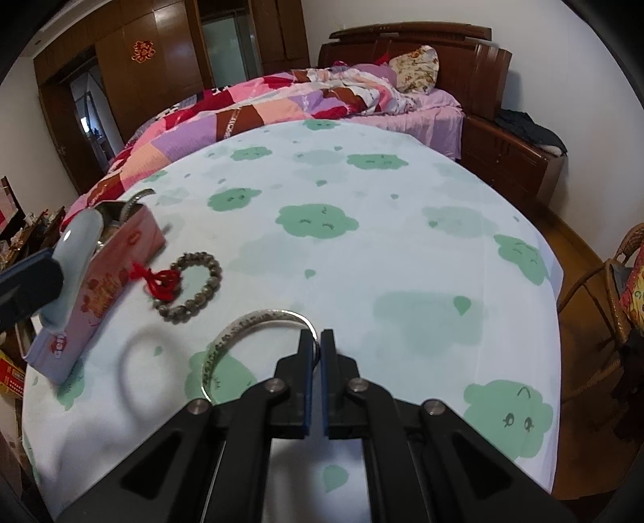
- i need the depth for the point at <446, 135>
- 97.2 centimeters
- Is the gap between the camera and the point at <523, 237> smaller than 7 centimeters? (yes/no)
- no
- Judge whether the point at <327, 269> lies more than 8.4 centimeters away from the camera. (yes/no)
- yes
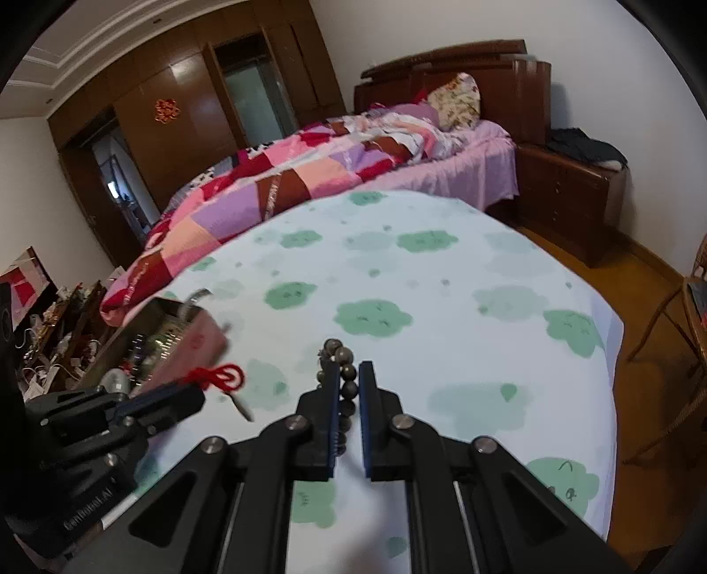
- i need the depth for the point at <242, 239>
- 45.2 centimeters
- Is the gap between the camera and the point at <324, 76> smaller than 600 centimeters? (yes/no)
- yes
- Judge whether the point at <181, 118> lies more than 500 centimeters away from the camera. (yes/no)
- no
